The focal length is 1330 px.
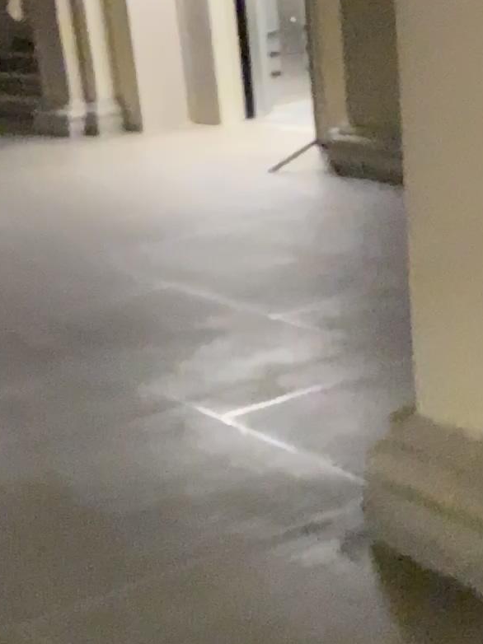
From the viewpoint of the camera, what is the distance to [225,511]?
319 centimetres

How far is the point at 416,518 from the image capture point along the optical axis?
9.11ft

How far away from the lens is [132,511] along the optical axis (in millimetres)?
3246

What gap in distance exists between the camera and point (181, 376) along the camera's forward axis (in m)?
4.26
